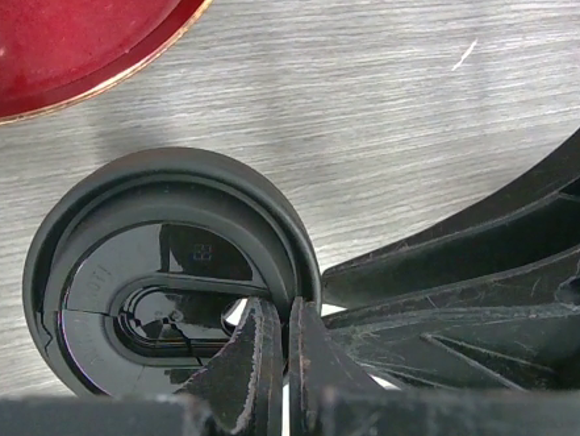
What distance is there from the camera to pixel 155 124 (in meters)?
0.26

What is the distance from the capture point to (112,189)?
0.469 feet

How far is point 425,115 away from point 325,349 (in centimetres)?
24.9

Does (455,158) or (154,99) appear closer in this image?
(154,99)

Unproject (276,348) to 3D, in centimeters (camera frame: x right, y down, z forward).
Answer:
(-0.3, 2.7, 10.5)

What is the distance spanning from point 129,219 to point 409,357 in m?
0.10

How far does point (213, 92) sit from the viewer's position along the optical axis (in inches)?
10.72

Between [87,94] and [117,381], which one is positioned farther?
[87,94]

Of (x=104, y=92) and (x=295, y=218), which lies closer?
(x=295, y=218)

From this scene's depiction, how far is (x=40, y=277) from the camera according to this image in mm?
145

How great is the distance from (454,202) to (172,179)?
23.8 centimetres

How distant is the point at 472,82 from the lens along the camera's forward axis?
12.95 inches

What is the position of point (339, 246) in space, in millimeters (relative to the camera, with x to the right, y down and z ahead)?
(30, 18, 312)

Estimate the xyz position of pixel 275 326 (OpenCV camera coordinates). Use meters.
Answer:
(-0.003, 0.025, 0.120)

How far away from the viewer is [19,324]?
0.25m

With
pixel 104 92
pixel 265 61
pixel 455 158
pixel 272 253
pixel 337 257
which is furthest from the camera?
pixel 455 158

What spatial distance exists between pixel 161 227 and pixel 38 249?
0.04 metres

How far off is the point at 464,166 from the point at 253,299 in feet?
0.78

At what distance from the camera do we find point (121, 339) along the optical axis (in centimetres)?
14.6

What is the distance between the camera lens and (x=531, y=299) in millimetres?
137

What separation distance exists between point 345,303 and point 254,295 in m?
0.06

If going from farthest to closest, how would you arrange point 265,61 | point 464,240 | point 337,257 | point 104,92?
point 337,257, point 265,61, point 104,92, point 464,240

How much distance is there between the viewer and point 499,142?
0.34m
